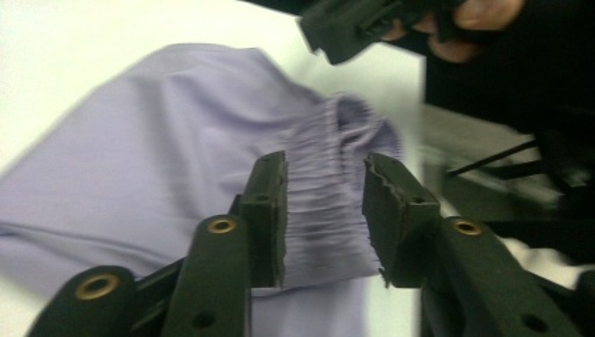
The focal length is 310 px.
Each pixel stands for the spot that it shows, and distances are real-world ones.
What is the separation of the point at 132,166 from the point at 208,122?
6.6 centimetres

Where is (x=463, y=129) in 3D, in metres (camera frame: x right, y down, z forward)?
(0.728, -0.172, 1.328)

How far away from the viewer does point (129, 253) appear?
0.551 feet

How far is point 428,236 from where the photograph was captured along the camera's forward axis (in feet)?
0.25

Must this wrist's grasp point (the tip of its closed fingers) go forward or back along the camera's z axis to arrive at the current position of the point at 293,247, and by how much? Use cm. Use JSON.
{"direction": "forward", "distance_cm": 6.1}

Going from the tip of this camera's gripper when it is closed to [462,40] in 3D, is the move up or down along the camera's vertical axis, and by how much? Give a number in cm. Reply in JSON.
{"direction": "up", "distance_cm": 9.2}

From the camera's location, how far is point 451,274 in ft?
0.21

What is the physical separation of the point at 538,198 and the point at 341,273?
1.29 metres

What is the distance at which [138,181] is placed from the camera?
0.20m

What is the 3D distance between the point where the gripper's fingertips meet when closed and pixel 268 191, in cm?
3.6

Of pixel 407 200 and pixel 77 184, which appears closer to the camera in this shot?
pixel 407 200

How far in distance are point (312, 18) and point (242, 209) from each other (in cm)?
13.6

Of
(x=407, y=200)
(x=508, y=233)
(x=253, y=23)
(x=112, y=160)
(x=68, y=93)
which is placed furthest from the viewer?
(x=253, y=23)

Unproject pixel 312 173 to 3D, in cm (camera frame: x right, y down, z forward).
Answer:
(0.9, 0.3, 19.7)

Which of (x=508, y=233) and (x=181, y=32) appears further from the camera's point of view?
(x=181, y=32)

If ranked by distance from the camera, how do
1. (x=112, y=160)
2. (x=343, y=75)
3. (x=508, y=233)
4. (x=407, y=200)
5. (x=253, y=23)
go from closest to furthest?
(x=407, y=200) → (x=112, y=160) → (x=508, y=233) → (x=343, y=75) → (x=253, y=23)

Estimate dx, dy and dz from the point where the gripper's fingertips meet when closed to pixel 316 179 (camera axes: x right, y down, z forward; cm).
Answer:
(0.2, -0.1, 8.1)

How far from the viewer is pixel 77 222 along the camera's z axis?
172mm

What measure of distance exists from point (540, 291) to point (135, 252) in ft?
0.58

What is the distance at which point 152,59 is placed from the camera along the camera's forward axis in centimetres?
27.3

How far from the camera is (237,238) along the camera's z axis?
0.225 ft

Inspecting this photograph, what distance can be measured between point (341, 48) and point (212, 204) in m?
0.12

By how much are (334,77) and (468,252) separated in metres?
0.28

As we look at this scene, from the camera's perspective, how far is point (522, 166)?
43.63 inches

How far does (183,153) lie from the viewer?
0.22 metres

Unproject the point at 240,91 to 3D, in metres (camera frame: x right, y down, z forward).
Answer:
(-0.050, -0.067, 0.266)
